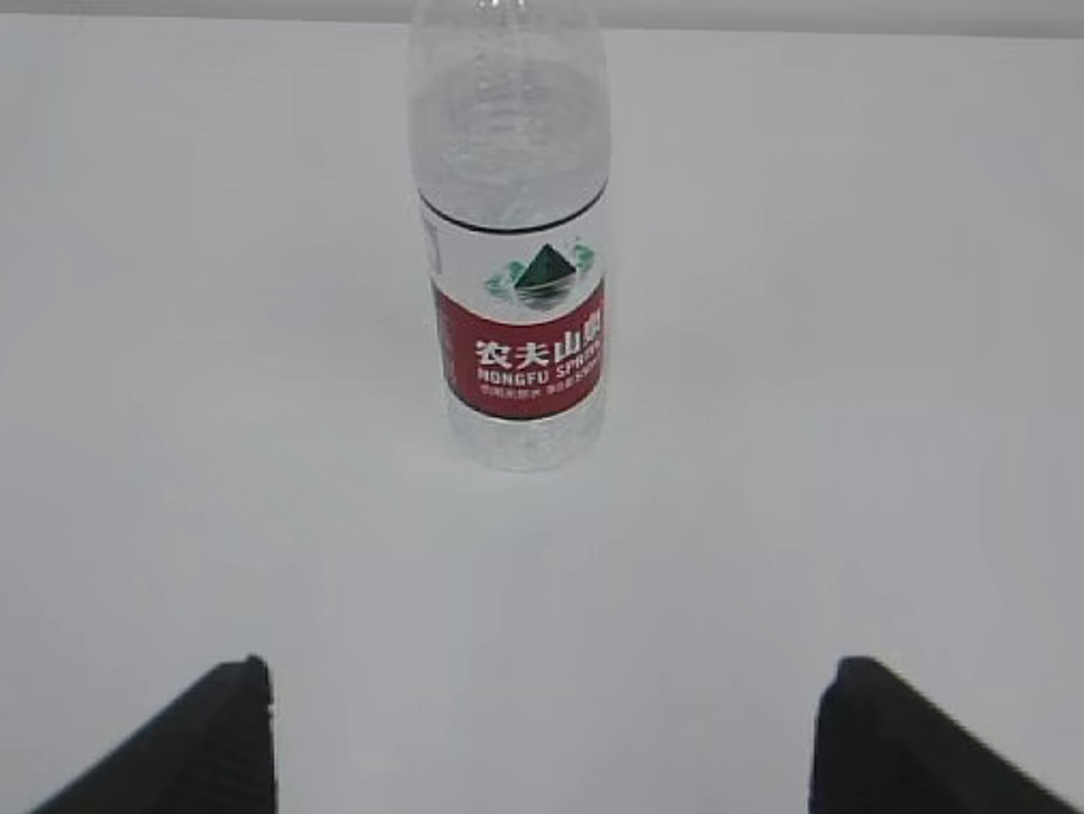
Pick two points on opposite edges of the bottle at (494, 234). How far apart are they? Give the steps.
Real span ≈ 6.3 cm
Opposite edges: (425, 234), (609, 234)
Apparent span = 609 − 425 = 184 px
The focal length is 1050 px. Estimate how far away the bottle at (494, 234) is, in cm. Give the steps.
Distance = focal length × real span / apparent span = 1050 × 6.3 / 184 = 36.0 cm
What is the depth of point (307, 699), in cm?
38.0
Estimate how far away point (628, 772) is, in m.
0.360
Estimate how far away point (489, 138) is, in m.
0.319
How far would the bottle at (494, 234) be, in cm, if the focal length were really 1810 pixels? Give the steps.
Distance = focal length × real span / apparent span = 1810 × 6.3 / 184 = 62.0 cm
